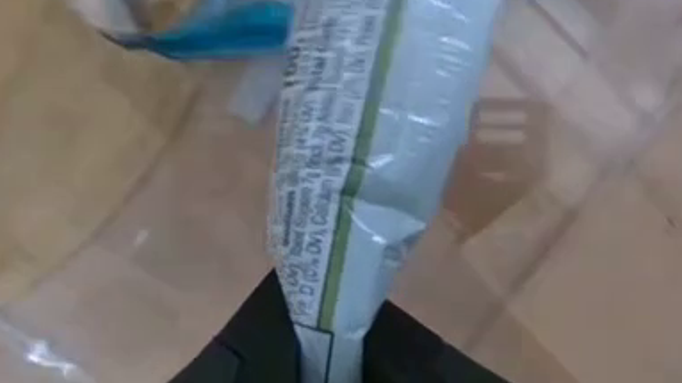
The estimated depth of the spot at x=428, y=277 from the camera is 16.5 cm.
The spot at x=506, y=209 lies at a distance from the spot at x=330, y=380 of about 9.5 cm.
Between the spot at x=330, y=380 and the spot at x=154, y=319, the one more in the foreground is the spot at x=330, y=380.
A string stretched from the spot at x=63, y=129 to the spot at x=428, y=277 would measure 11.2 cm.
